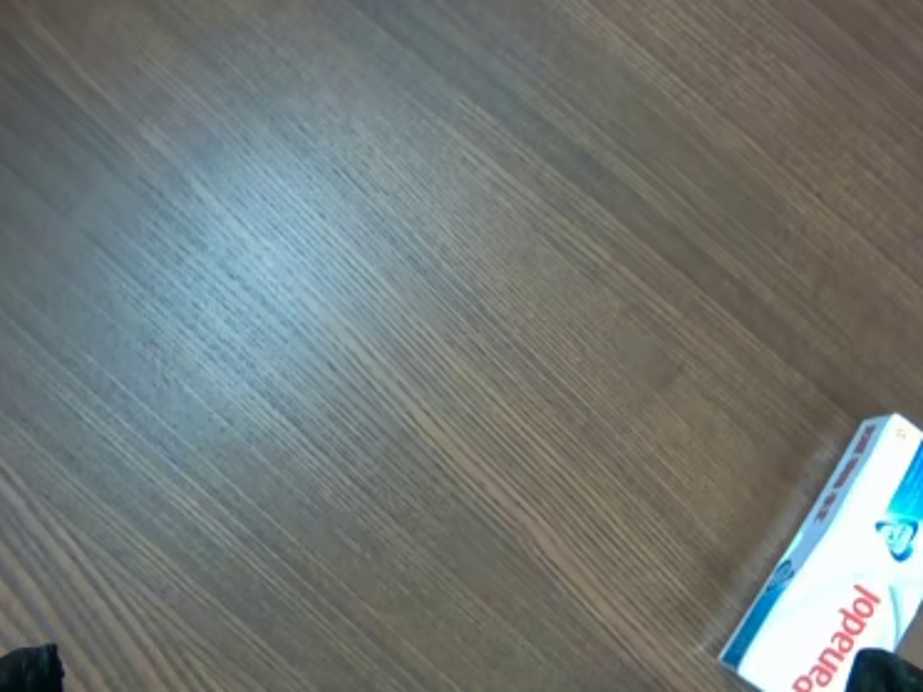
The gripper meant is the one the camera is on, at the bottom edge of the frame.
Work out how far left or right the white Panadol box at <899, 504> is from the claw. 17.1 cm right
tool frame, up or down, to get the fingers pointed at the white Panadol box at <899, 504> down
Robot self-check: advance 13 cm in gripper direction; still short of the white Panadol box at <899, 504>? yes
